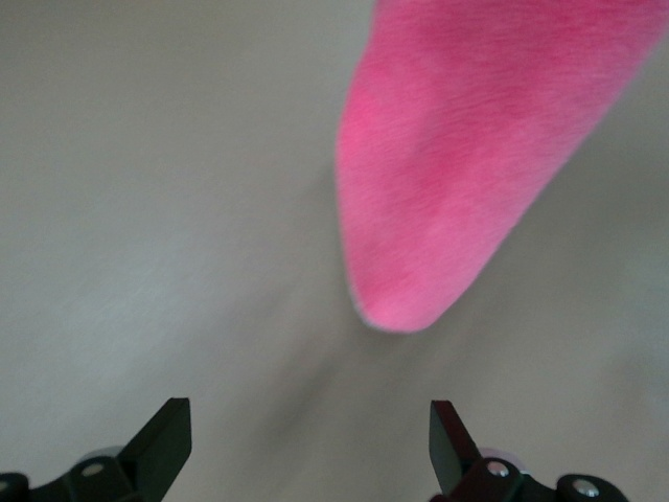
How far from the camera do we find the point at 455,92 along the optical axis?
16.4 cm

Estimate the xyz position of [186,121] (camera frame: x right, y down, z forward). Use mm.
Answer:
(-139, -123, 370)

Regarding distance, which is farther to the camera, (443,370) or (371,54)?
(443,370)

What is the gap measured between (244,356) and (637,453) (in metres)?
0.429

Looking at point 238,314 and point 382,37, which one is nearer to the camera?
point 382,37

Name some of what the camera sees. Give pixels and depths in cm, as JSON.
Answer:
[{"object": "towel", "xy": [460, 178], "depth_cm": 17.1}]

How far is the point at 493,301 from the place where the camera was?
418 millimetres

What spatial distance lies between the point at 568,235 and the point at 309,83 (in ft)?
1.082

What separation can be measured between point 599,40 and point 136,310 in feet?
1.130

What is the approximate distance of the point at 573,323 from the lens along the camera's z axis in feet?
1.439

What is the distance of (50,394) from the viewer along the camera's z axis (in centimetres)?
31.0

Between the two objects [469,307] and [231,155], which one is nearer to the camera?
[231,155]

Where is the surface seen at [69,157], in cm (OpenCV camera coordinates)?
(-22.8, -8.3, 34.1)

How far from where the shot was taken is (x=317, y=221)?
38.6 cm

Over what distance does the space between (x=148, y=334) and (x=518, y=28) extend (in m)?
0.326

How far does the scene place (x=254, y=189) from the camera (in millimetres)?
376

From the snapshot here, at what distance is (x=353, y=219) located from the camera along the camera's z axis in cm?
21.2

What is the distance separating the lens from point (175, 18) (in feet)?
1.260
